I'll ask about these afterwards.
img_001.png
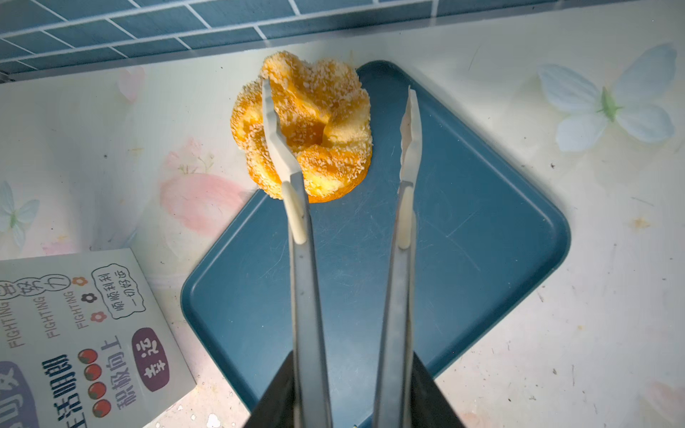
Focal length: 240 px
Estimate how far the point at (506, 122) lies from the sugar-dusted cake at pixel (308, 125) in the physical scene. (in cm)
It comes to 19.8 cm.
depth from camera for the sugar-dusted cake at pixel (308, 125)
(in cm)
It's roughly 19.4 cm from the lens.
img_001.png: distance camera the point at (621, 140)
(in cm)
That's 22.2 cm.
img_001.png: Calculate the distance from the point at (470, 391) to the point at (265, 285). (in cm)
Roughly 24.8 cm.
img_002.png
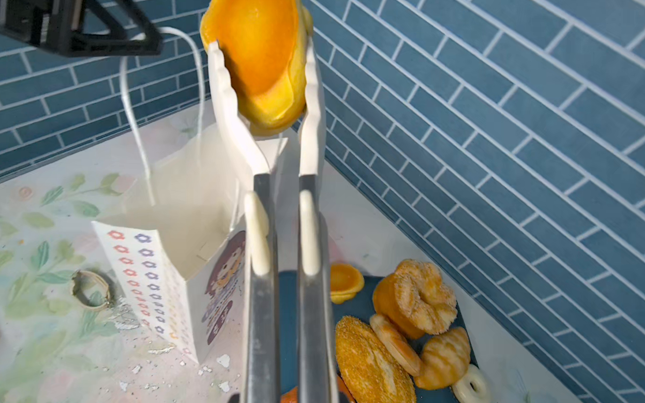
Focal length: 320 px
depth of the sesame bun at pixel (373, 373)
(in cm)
About 47.1 cm.
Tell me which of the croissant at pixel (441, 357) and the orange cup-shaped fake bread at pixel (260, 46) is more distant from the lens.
That would be the croissant.
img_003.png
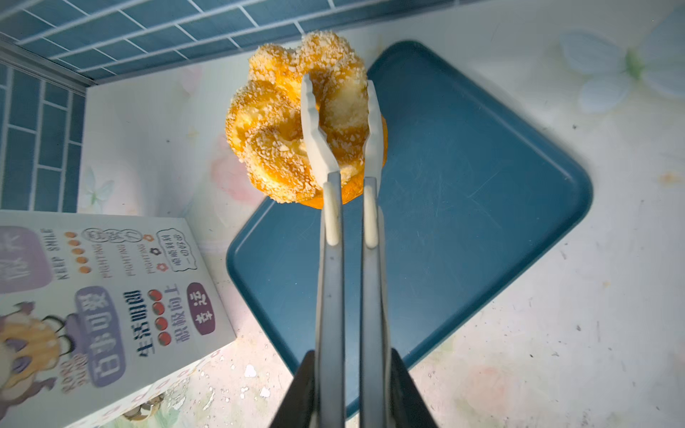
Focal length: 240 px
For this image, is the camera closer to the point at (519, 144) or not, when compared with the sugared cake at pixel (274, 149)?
no
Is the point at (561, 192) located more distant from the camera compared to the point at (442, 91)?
no
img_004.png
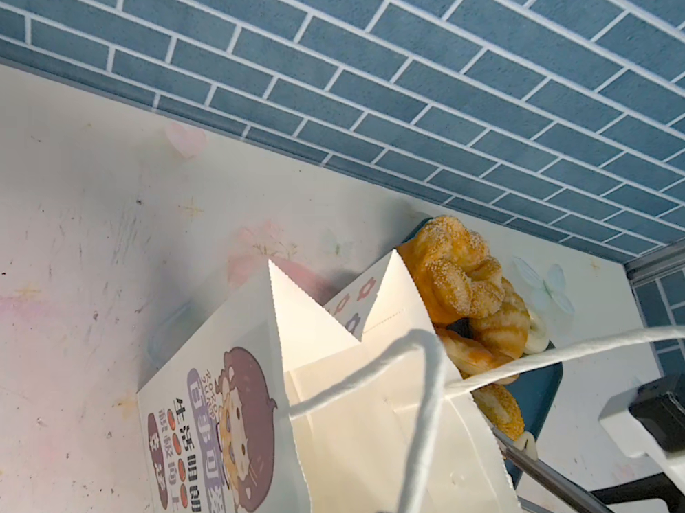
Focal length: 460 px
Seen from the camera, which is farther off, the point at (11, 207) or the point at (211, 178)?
The point at (211, 178) is deeper.
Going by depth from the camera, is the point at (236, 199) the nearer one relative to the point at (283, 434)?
no
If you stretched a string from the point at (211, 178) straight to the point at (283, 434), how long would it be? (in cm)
Around 44.6 cm, point to point.
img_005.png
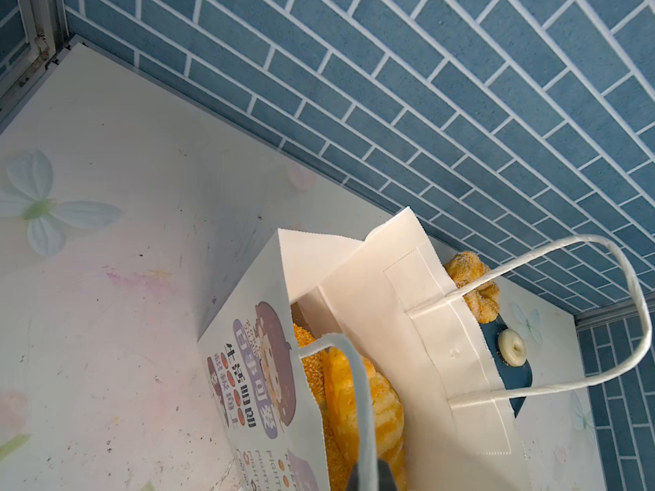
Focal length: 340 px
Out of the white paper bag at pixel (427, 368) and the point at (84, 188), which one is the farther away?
The point at (84, 188), by depth.
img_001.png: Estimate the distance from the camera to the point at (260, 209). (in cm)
It's 29.9 cm away.
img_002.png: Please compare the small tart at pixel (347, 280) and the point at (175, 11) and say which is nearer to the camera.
The small tart at pixel (347, 280) is the nearer one.
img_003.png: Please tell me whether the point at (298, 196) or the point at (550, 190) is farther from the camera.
It's the point at (550, 190).
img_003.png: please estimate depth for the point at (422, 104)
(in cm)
Around 28.3 cm.
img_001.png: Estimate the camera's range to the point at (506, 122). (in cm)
Around 24.3 cm.
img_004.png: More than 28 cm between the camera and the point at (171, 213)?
yes
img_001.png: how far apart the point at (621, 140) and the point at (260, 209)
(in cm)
My estimate is 37.4 cm.
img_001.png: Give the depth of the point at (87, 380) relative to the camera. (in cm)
Approximately 24.1 cm.
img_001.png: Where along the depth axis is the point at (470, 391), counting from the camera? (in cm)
Looks like 24.8 cm.
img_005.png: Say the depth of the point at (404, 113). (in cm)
Roughly 52.8 cm from the viewpoint.
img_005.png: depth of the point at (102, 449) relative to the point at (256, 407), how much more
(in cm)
About 8.6 cm.
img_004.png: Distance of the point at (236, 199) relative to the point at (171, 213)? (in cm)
It comes to 9.0 cm.
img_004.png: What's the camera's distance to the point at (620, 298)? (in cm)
The depth is 95.6 cm.
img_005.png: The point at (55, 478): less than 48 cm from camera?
yes
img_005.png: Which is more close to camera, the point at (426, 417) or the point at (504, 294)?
Going with the point at (426, 417).
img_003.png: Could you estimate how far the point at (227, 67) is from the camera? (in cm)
The camera is 39.7 cm from the point at (227, 67).
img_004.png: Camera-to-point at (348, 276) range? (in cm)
Close to 63.5 cm.
